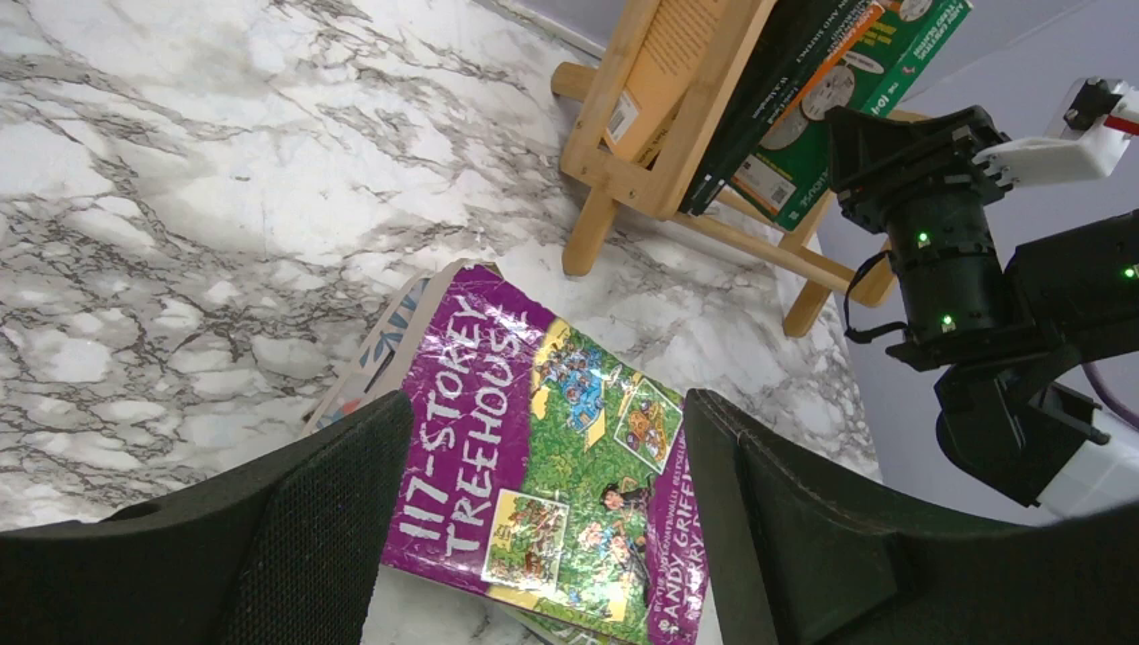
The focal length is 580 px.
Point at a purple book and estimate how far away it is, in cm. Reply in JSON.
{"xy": [543, 518], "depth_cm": 26.5}
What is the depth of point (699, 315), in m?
0.595
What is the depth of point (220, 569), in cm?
6.6
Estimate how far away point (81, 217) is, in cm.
27.9
